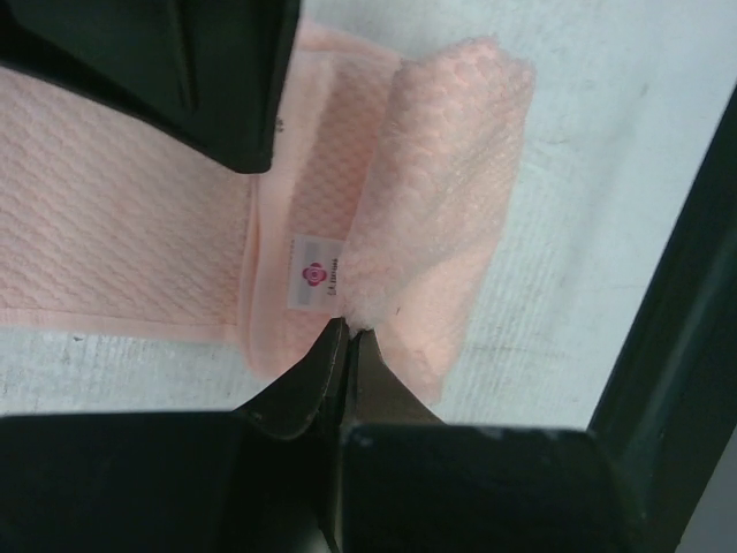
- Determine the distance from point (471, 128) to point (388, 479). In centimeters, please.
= 11
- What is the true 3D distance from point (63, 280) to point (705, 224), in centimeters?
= 32
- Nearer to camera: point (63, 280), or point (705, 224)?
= point (63, 280)
